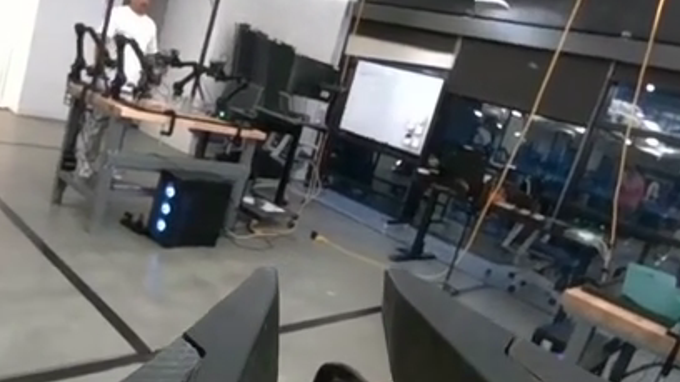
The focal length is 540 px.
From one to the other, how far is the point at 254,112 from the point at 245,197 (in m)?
0.75

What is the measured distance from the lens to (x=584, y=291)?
2086 millimetres

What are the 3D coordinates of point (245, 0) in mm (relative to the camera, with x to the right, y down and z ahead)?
(-896, -1789, 5035)

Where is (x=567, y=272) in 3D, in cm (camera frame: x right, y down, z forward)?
(185.0, 67.4, 464.1)

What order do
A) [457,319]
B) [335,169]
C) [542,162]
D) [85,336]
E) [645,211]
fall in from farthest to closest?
[335,169] > [542,162] > [645,211] > [85,336] > [457,319]

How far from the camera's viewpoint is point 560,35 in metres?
4.67

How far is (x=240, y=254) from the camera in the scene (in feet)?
12.45

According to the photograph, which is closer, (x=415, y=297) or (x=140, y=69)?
(x=415, y=297)

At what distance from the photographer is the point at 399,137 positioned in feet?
17.86

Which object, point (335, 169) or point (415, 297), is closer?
point (415, 297)

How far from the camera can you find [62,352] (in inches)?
81.26

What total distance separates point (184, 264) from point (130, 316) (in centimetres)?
83.0

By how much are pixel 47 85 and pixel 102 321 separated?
139.35 inches

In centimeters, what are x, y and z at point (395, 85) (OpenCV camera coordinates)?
(53.7, -104.4, 549.0)

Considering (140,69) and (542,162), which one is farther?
(542,162)

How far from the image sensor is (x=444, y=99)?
5199 mm

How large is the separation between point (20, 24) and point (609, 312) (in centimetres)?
521.1

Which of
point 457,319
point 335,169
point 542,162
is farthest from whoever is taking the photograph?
point 335,169

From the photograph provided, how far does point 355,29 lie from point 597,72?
2304 millimetres

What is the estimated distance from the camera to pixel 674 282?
6.813 feet

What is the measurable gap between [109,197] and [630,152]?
12.832 feet

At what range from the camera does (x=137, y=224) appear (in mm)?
3538

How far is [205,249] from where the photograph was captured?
12.025ft
